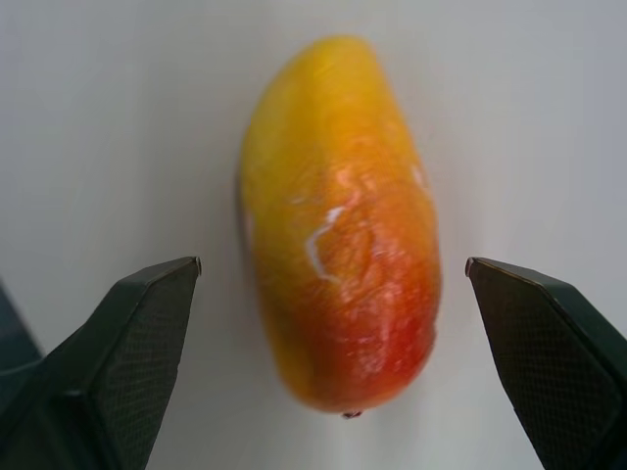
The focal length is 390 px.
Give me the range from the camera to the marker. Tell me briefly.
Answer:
I can't find the marker in this picture.
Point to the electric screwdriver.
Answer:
I'd need a view that shows the electric screwdriver, and this one doesn't.
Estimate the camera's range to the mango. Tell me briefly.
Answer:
Relative to the camera, the mango sits at a depth of 8.2cm.
